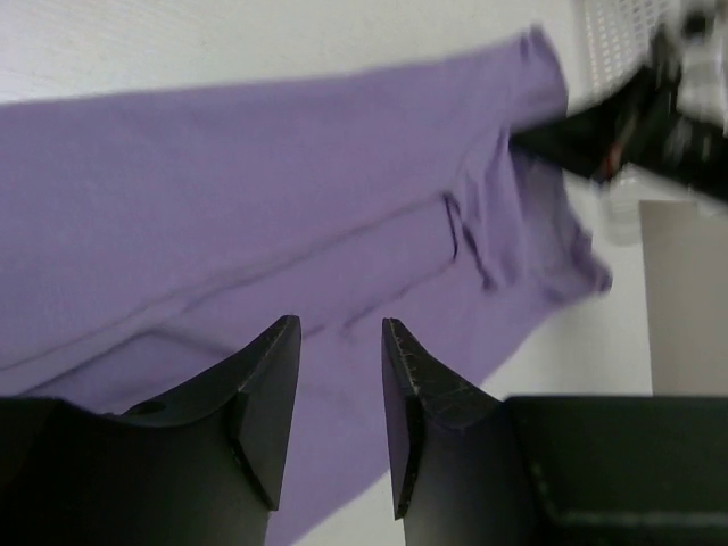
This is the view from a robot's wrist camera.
Between the surface at column 26, row 308 and the surface at column 206, row 43, how far is it?
Options: 8.7 cm | 15.2 cm | 5.0 cm | 26.5 cm
Answer: 15.2 cm
Work out how far the surface at column 197, row 514 is from the surface at column 173, row 146.
Options: 11.0 cm | 18.8 cm
Answer: 18.8 cm
the depth at the surface at column 206, row 43?
Options: 22.7 cm | 36.8 cm
Answer: 22.7 cm
Camera distance of the surface at column 197, row 514?
Options: 6.6 cm | 1.5 cm | 3.1 cm
Answer: 6.6 cm
What's the range from the camera to the surface at column 64, row 35?
Options: 6.3 cm | 18.5 cm | 10.8 cm
Answer: 18.5 cm
What's the depth of the surface at column 26, row 308 in this frame?
Options: 9.6 cm | 17.0 cm
Answer: 17.0 cm
Which sits further from the lens, the surface at column 452, row 408 or the surface at column 130, row 320?
Options: the surface at column 452, row 408 | the surface at column 130, row 320
Answer: the surface at column 130, row 320
I need to know: is the surface at column 173, row 146 over 11 cm from the camera?
Options: Yes | No
Answer: Yes
